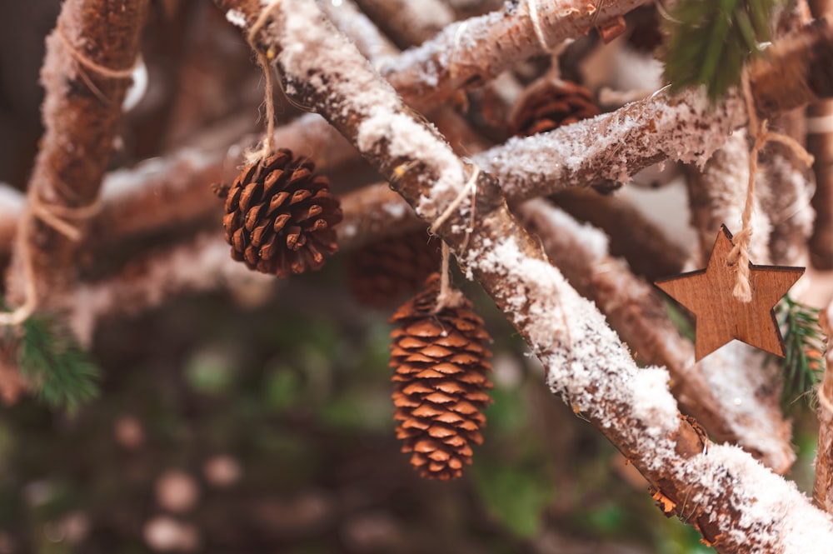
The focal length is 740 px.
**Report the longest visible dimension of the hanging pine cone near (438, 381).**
75mm.

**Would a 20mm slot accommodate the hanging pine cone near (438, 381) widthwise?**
No.

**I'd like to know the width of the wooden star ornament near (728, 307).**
45mm.

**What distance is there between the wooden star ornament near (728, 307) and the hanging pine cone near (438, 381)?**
104mm.

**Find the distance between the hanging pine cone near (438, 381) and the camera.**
272mm.

